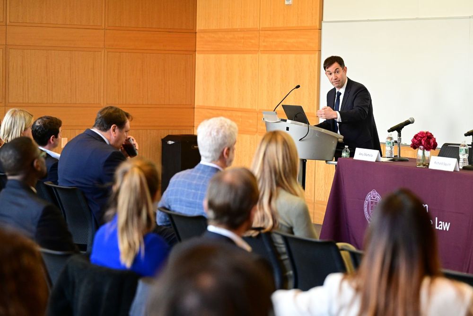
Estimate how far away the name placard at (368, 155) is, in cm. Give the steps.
Endpoints: (354, 153), (380, 157)
Actual size ≈ 21.1 cm
Size in the image = √((380 - 354)² + (157 - 153)²) = 26 px
Focal length ≈ 1100 px
Distance from the camera = focal length · actual size / size in the image = 1100 · 21.1 / 26 = 892.7 cm
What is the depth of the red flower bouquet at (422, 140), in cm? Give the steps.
Endpoints: (410, 144), (437, 144)
Actual size ≈ 20.1 cm
Size in the image = 437 - 410 = 27 px
Distance from the camera = focal length · actual size / size in the image = 1100 · 20.1 / 27 = 818.9 cm
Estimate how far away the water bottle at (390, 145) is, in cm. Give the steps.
Endpoints: (389, 132), (389, 158)
Actual size ≈ 21.6 cm
Size in the image = 158 - 132 = 26 px
Distance from the camera = focal length · actual size / size in the image = 1100 · 21.6 / 26 = 913.8 cm
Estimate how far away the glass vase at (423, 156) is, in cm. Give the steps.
Endpoints: (422, 146), (420, 167)
Actual size ≈ 15.7 cm
Size in the image = √((422 - 420)² + (167 - 146)²) = 21 px
Distance from the camera = focal length · actual size / size in the image = 1100 · 15.7 / 21 = 822.4 cm
